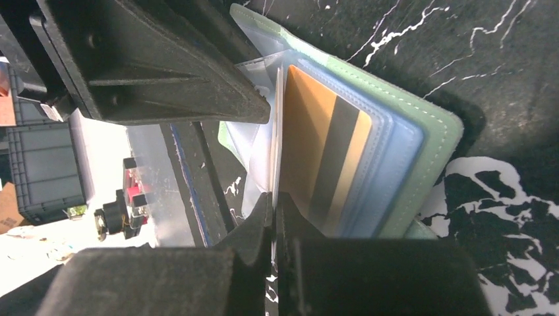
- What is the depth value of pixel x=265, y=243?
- Maybe 7.9cm.
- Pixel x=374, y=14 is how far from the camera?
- I'd estimate 10.7cm.
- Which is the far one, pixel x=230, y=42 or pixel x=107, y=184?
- Pixel x=107, y=184.
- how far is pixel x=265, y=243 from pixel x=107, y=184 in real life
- They're about 233.5cm apart.
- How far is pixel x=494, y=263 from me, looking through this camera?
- Somewhere near 8.9cm.
